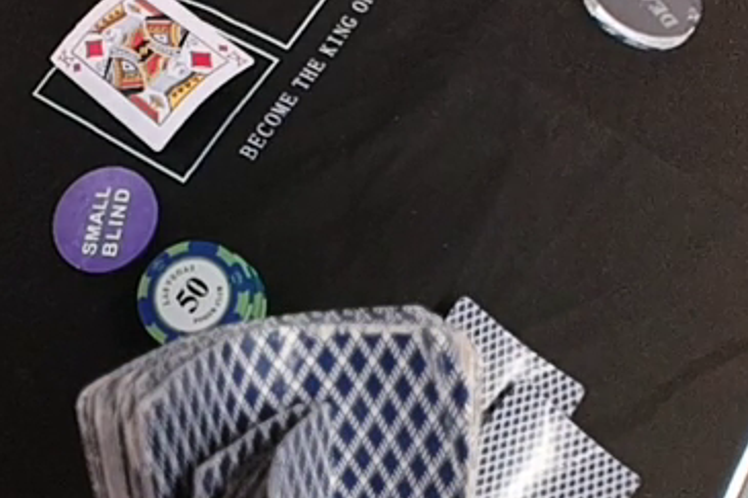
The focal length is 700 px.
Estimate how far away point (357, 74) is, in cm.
29.2
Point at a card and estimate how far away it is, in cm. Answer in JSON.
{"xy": [140, 54], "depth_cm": 30.2}
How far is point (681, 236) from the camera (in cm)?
25.8
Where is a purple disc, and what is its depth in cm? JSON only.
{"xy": [103, 224], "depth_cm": 27.9}
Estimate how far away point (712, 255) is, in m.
0.255
